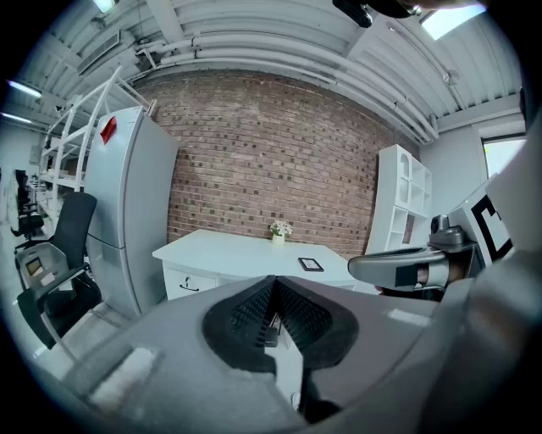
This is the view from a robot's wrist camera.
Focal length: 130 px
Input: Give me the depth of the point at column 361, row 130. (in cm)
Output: 115.3 cm.
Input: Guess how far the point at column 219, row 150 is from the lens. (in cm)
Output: It's 102.8 cm away.
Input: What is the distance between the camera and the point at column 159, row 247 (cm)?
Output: Its depth is about 87.5 cm.
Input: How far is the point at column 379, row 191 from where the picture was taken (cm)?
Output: The point at column 379, row 191 sits about 115.0 cm away.
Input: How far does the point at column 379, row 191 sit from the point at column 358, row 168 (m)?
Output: roughly 0.346 m
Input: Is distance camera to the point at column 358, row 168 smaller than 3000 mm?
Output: yep
